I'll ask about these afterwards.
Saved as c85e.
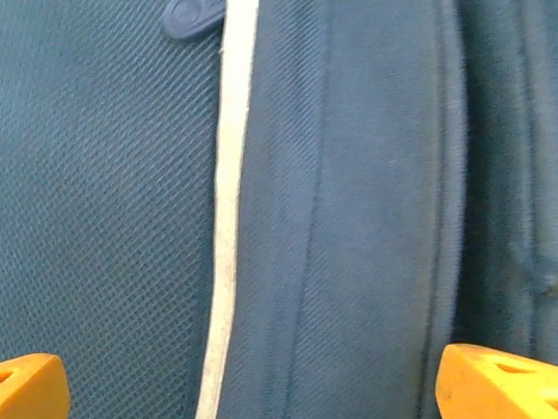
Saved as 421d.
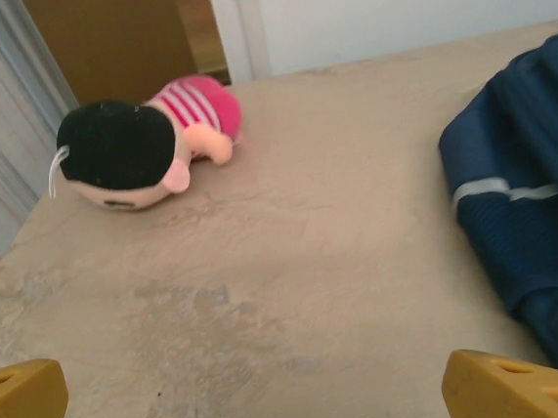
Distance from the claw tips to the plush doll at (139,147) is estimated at 256 mm.
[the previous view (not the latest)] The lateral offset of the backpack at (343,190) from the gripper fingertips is 20 mm to the right.
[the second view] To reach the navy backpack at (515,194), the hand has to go right.
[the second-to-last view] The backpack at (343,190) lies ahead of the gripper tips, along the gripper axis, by 29 mm.
